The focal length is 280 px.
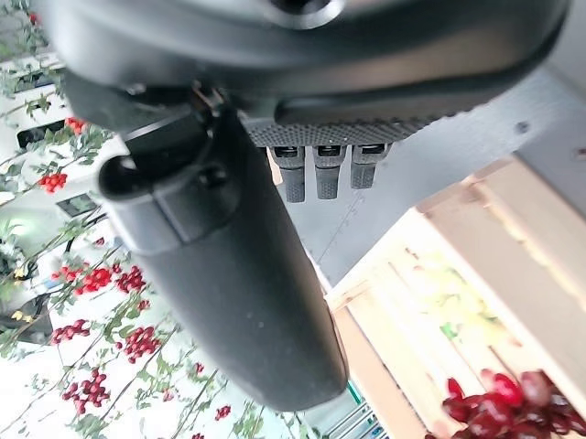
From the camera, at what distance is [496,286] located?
0.21 metres

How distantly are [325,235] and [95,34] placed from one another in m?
0.60

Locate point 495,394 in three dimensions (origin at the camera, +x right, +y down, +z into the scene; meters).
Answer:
(0.197, 0.162, 0.263)

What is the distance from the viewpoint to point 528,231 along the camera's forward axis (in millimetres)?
229

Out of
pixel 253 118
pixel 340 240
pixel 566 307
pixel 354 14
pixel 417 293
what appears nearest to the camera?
pixel 354 14

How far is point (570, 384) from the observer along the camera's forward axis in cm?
17.9

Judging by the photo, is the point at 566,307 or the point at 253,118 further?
the point at 566,307

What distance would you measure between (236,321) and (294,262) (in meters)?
0.02

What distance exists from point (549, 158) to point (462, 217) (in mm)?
83

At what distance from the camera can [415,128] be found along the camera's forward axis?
0.239ft

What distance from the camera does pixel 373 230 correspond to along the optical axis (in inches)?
18.45

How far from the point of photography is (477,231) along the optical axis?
22.7cm

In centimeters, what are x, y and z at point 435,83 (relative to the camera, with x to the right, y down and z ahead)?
(2.6, -2.6, 5.0)

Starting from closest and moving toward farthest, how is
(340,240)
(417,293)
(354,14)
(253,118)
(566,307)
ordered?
(354,14) → (253,118) → (566,307) → (417,293) → (340,240)

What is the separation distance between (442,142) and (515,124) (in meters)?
0.07

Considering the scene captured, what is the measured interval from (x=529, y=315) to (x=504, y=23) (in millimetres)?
231

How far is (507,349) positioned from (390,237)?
0.763 ft

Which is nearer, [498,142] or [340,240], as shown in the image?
[498,142]

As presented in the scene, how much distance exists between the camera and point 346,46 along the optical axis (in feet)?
0.14

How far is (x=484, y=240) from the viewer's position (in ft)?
0.73

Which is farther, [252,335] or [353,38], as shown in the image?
[252,335]

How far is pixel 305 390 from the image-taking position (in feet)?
0.29

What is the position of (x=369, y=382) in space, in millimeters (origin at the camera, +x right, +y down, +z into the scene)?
(146, 290, 512)
